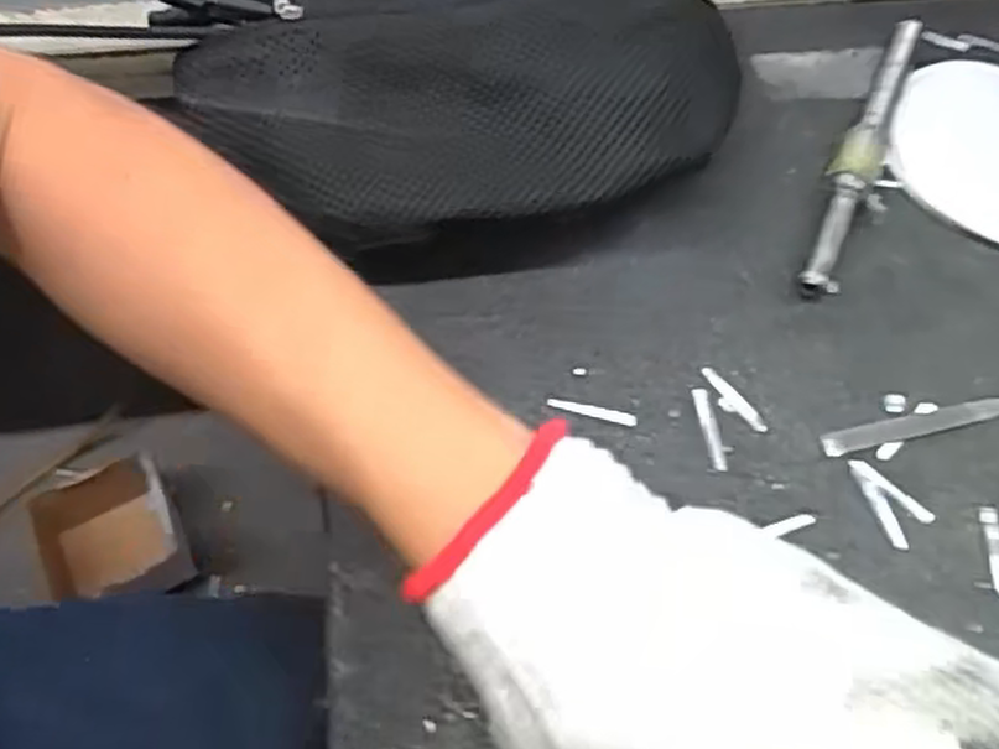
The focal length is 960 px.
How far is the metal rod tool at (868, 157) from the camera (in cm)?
48.9
